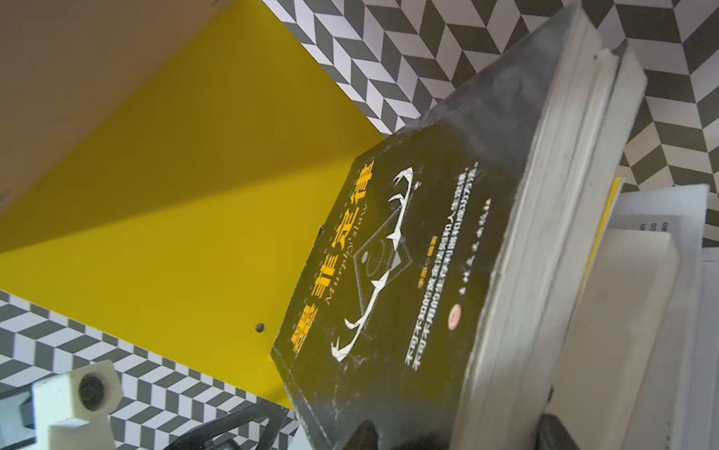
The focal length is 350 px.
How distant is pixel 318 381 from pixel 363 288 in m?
0.042

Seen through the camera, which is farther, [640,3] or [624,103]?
[640,3]

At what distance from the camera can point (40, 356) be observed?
0.537 metres

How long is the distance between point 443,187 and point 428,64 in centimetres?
19.9

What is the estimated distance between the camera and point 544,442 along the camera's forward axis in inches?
2.96

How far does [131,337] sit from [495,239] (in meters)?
0.233

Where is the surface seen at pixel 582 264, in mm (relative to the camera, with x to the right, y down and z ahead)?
(62, 10, 88)

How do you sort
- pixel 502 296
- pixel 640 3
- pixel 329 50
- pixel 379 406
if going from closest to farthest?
pixel 502 296 → pixel 379 406 → pixel 640 3 → pixel 329 50

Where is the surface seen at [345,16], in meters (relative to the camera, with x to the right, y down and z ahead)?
(-0.009, -0.162, 0.298)

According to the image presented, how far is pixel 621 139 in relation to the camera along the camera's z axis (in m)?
0.088

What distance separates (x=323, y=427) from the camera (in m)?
0.131

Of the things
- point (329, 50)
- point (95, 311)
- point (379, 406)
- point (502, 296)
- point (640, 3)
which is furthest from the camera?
point (329, 50)

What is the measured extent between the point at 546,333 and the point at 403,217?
0.073m

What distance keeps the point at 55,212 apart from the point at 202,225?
7.0 cm

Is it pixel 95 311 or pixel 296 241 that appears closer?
pixel 95 311

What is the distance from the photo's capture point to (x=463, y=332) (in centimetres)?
8.4

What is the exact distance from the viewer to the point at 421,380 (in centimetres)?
9.4

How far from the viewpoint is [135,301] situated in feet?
0.773

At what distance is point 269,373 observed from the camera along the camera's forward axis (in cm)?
27.2

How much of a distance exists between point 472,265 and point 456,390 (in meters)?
0.029

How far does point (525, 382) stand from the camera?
0.083 metres

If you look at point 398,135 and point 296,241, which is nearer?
point 398,135

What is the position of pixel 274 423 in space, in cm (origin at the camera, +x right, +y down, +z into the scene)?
(-5.5, 12.5, 25.0)
